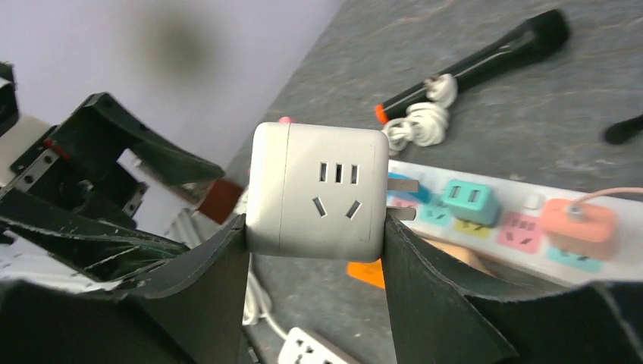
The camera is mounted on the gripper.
If you sort the orange socket block seen at [585, 238] and the white socket block seen at [315, 212] by negative x ascending, which is at index 0, the orange socket block seen at [585, 238] or the white socket block seen at [315, 212]? -> The orange socket block.
Which way would a fan aimed from the orange socket block seen at [585, 238] at the white socket block seen at [315, 212] push the air, right or left as seen by the camera? -> Left.
